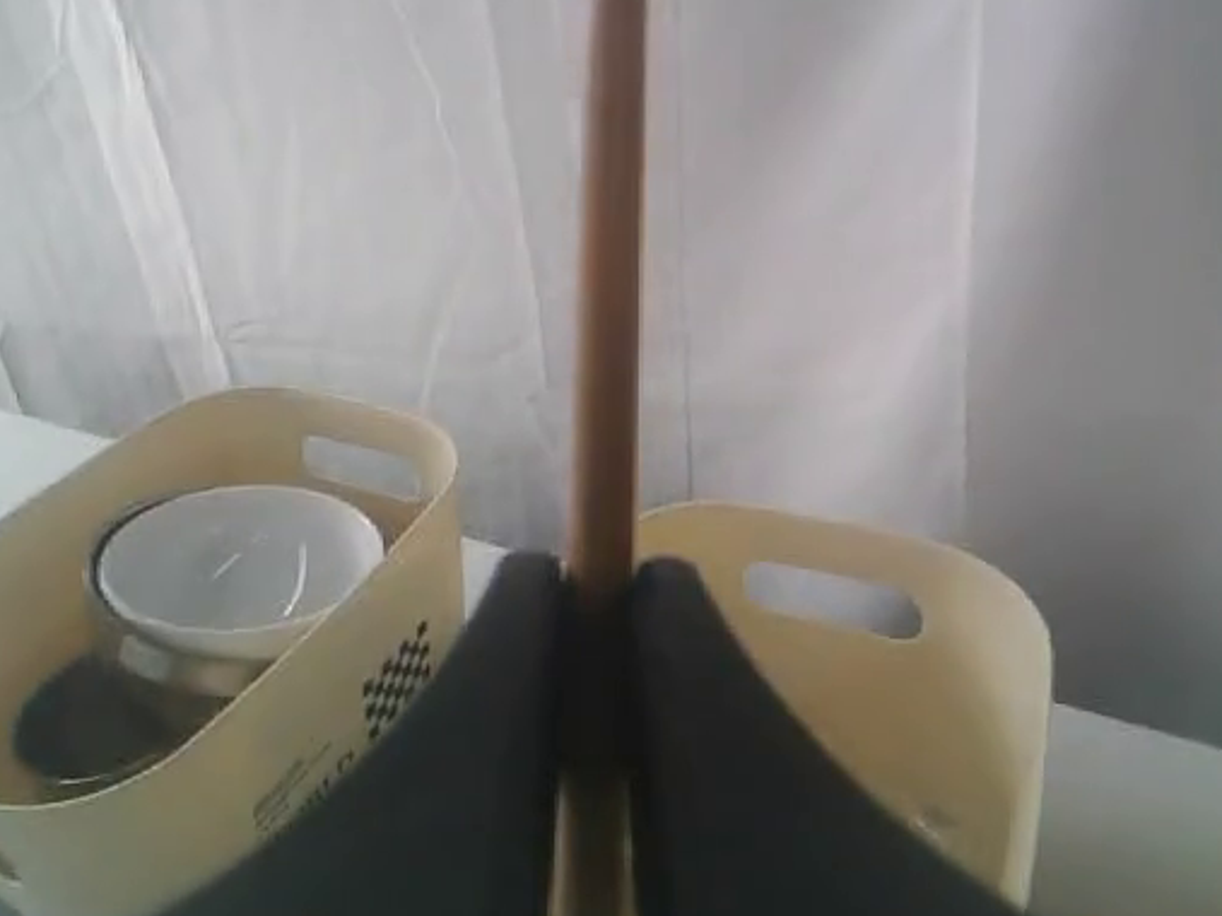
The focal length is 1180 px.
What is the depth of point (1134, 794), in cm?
54.0
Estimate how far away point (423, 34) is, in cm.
66.0
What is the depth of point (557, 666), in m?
0.10
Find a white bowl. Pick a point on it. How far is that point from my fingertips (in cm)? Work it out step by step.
Where the fingertips would meet: pixel (591, 639), depth: about 12.0 cm
White bowl: pixel (227, 572), depth: about 54.2 cm
Ahead = object depth - fingertip depth = 54.2 - 12.0 = 42.2 cm
Right of the fingertips: about -16.7 cm
Down from the fingertips: about 8.1 cm
Total distance = sqrt(ahead^2 + right^2 + down^2) = sqrt(42.2^2 + (-16.7)^2 + 8.1^2) = 46.1 cm
